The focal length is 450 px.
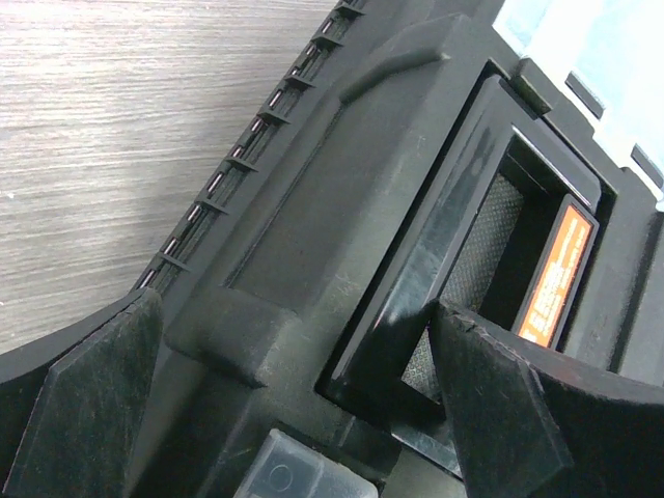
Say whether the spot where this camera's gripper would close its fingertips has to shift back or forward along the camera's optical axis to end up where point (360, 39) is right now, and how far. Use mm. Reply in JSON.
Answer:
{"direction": "forward", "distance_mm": 39}

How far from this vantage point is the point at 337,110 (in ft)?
0.547

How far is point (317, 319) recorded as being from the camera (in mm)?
120

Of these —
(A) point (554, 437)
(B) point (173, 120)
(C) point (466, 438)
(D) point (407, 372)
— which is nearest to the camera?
(A) point (554, 437)

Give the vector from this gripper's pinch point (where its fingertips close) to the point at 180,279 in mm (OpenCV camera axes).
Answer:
(-44, -7, 15)

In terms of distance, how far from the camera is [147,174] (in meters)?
0.291

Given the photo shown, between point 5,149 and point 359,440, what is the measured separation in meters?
0.266

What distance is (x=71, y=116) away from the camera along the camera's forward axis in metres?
0.272

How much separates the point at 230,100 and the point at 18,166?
145 millimetres

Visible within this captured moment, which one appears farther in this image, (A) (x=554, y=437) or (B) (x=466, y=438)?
(B) (x=466, y=438)

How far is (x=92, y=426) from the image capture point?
92mm

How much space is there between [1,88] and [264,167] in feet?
0.664

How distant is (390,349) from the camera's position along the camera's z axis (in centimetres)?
12.8

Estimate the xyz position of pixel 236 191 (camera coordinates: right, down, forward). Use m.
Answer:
(-0.038, -0.023, 0.175)

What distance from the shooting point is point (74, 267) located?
10.47 inches

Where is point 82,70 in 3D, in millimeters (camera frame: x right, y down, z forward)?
(-161, -116, 278)

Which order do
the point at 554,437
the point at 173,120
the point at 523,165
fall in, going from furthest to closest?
the point at 173,120
the point at 523,165
the point at 554,437

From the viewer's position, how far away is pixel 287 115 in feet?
0.605

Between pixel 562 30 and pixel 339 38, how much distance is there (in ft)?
0.288

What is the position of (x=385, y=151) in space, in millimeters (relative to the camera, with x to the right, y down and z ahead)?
(16, -30, 139)

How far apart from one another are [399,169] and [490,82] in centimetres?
5.0

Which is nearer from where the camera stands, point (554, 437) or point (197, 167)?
point (554, 437)

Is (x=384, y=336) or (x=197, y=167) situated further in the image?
(x=197, y=167)

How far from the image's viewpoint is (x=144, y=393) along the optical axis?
123 millimetres

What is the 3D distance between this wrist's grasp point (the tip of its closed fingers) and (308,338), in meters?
0.032

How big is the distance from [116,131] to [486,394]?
27.6cm

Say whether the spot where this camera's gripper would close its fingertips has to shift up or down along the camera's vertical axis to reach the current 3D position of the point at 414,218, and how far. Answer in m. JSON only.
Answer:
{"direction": "up", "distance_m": 0.028}
